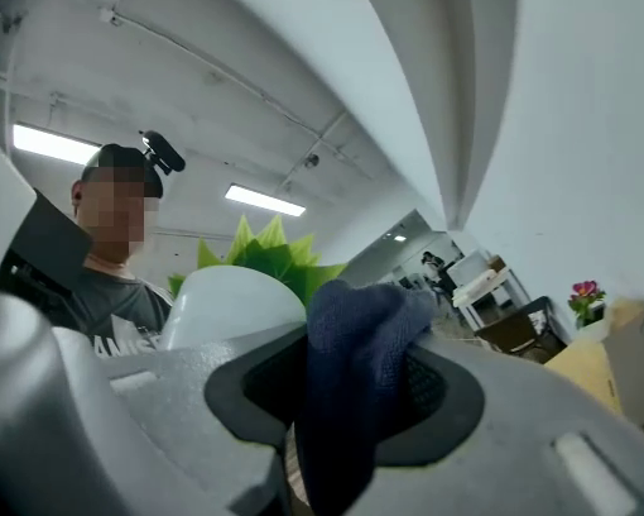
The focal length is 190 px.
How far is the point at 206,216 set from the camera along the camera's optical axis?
2808 millimetres

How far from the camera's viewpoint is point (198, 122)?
5.015ft

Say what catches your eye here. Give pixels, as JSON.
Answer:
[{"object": "dark blue cloth", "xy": [360, 353]}, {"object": "pot", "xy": [231, 299]}]

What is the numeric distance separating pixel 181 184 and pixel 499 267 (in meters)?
3.662

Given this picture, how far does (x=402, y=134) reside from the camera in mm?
703

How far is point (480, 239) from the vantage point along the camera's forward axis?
64.60 inches

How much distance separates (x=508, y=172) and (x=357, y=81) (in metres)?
0.671

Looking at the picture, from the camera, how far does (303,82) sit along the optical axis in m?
1.424

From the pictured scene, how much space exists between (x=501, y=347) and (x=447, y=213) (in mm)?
1165

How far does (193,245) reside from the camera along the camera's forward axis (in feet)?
10.695

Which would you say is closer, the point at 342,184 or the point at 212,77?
the point at 212,77

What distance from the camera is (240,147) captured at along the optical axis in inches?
78.62

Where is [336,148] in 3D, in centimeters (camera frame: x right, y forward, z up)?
(16.7, 230.3, 146.4)

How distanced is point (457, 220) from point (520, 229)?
5.665ft

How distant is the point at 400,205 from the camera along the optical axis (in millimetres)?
3023

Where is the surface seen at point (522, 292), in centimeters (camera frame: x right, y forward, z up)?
(170.8, 114.3, -37.5)

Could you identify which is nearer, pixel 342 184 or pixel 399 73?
pixel 399 73

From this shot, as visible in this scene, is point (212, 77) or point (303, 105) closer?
point (212, 77)
